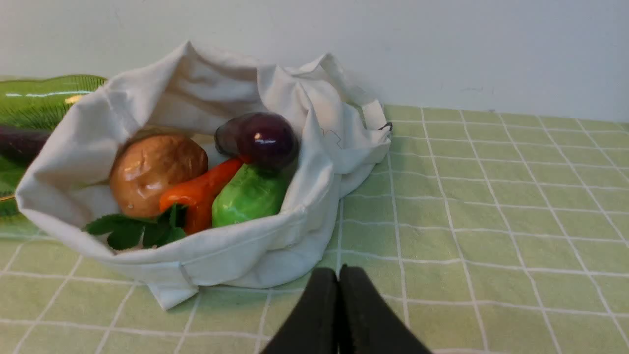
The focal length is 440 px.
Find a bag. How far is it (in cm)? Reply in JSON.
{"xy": [204, 86], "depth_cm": 35.6}
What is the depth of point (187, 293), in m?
0.287
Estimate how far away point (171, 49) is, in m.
0.560
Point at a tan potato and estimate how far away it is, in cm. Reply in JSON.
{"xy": [162, 160], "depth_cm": 33.6}
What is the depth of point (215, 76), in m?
0.357
